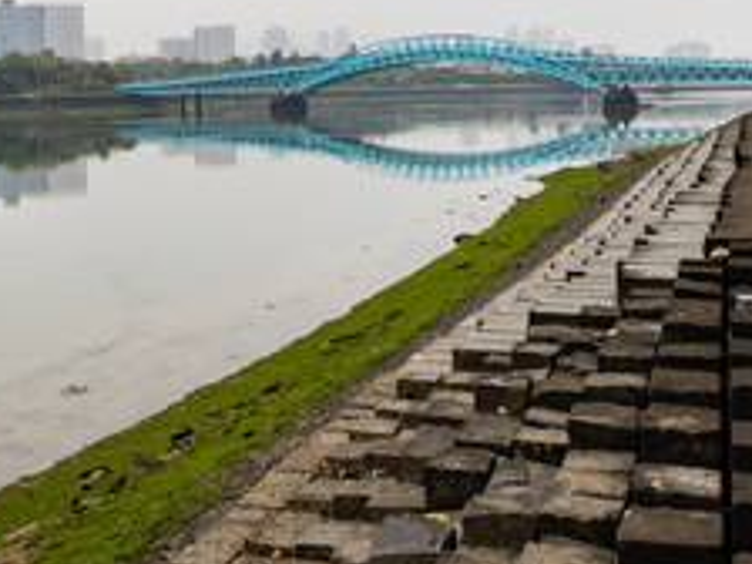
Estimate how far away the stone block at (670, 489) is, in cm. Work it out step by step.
Edges: (631, 484), (723, 491)
Actual size: about 37.6 cm
Size in the image = sqrt((723 - 631)^2 + (491 - 484)^2) = 92 px
Focal length: about 1110 px
Distance from the camera = focal length * actual size / size in the image = 1110 * 37.6 / 92 = 453.7 cm
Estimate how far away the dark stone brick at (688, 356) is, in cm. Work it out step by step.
Edges: (656, 353), (720, 357)
Actual size: about 35.0 cm
Size in the image = sqrt((720 - 656)^2 + (357 - 353)^2) = 64 px
Distance from the camera = focal length * actual size / size in the image = 1110 * 35.0 / 64 = 607.0 cm
